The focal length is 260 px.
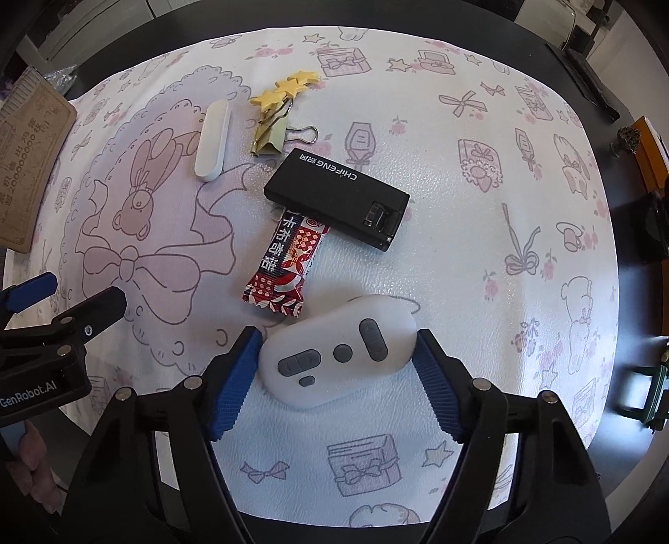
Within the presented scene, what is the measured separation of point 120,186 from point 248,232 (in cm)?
12.6

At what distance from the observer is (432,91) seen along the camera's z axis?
0.149 meters

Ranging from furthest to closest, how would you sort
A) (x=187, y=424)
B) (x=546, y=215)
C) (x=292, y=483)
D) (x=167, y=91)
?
(x=167, y=91) > (x=546, y=215) > (x=292, y=483) > (x=187, y=424)

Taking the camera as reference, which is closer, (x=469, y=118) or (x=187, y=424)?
(x=187, y=424)

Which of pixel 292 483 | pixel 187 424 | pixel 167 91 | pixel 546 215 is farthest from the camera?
pixel 167 91

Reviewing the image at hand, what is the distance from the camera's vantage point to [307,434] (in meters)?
0.113

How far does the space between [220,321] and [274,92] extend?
143 mm

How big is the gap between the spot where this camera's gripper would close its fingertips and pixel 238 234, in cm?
7.5

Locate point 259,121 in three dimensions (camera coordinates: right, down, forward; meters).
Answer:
(-0.049, -0.093, 0.143)

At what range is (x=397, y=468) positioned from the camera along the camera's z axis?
0.355 feet

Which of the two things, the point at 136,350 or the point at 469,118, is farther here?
the point at 469,118

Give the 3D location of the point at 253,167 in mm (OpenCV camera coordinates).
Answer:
(-48, -57, 137)

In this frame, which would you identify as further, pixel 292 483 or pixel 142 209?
pixel 142 209

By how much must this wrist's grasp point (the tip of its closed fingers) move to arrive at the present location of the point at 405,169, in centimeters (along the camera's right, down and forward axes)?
(3.9, -9.1, 0.7)

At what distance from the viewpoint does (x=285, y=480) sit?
4.22 inches

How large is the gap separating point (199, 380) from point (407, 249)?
4.40 inches

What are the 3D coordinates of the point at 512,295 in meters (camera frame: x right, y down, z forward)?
(0.104, 0.018, 0.124)

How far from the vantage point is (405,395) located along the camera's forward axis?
11.6 cm

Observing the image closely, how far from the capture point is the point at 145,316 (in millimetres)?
123

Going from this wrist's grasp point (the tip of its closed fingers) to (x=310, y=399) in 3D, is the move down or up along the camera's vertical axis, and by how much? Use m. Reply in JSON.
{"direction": "down", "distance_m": 0.026}

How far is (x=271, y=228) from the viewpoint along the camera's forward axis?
0.429 feet

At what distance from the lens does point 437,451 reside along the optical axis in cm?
11.0

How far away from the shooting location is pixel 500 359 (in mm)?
118

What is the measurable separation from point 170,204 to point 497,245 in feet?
0.654

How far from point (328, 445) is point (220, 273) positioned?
0.108 m

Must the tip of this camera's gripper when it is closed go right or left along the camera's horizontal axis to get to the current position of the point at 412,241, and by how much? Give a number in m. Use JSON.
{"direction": "right", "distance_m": 0.039}

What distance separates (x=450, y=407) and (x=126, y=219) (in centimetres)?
21.0
